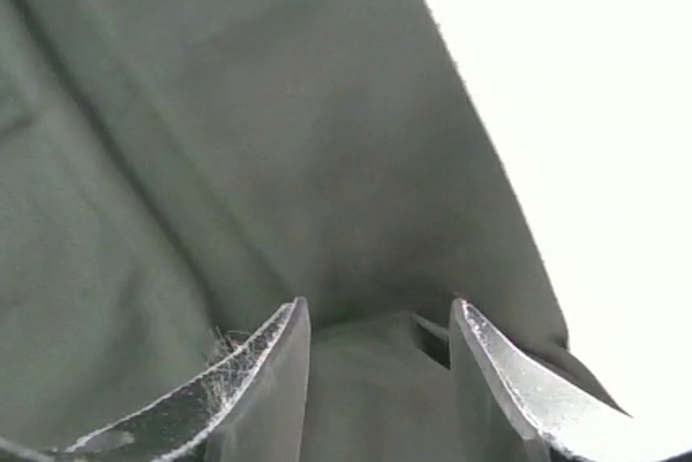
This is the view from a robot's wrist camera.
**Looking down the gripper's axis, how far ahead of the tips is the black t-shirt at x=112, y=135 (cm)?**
Estimated 7.1cm.

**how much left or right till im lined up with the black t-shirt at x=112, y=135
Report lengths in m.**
Maybe 0.083m to the left.

